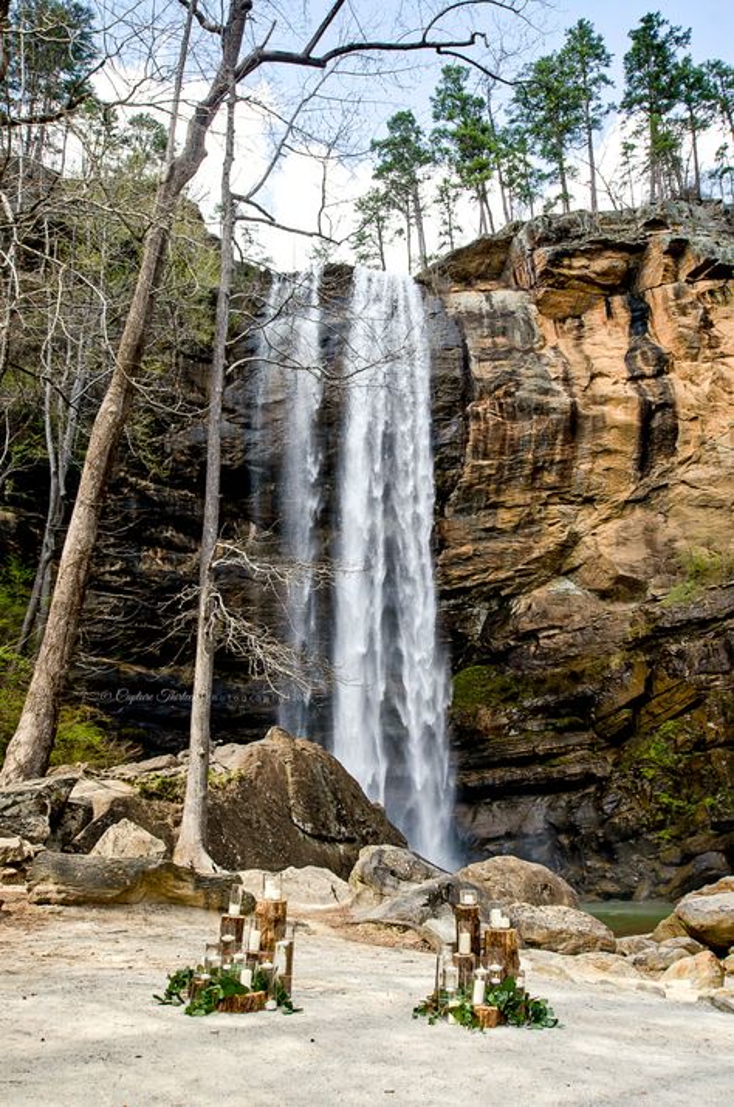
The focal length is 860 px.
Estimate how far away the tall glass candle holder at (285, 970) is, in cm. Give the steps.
Endpoints: (290, 938), (286, 996)
Real size ≈ 26.4 cm
Size in pixels = √((290 − 286)² + (996 − 938)²) = 58 px
Distance from the camera = focal length × real size ÷ size in pixels = 860 × 26.4 ÷ 58 = 391.4 cm
